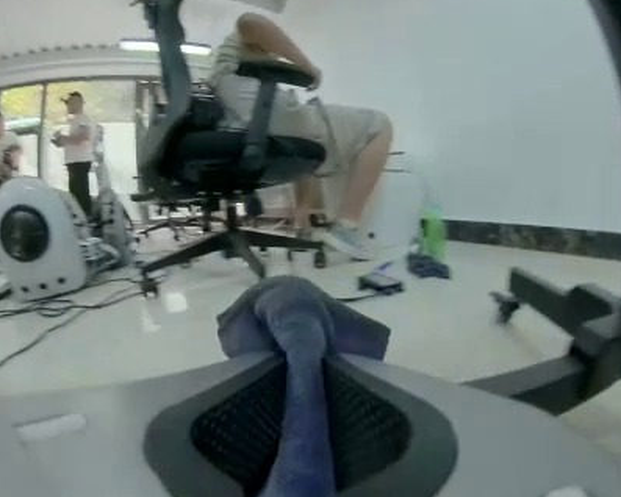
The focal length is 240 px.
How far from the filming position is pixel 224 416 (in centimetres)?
6.0

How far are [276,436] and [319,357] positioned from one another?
0.04m

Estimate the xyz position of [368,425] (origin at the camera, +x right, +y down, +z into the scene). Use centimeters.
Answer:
(1.9, 6.1, 6.9)

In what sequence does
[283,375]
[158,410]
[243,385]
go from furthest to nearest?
1. [283,375]
2. [243,385]
3. [158,410]

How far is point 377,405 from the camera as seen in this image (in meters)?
0.07

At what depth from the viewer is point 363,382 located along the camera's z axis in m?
0.07

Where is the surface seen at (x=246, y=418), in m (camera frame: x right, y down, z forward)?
(-0.022, 0.059, 0.071)

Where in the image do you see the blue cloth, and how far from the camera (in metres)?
(307, 424), 0.091 metres

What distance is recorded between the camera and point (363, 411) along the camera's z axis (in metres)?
0.07

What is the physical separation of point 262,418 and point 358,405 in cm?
3.7

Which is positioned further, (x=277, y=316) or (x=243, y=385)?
(x=277, y=316)

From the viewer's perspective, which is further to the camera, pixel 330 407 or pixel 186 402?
pixel 330 407

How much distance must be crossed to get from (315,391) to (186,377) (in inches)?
2.12

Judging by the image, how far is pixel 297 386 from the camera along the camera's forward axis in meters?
0.10

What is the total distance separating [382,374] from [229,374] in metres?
0.06

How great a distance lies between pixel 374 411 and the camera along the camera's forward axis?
2.62 inches

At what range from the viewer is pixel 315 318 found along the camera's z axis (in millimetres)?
108

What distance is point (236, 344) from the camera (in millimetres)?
112
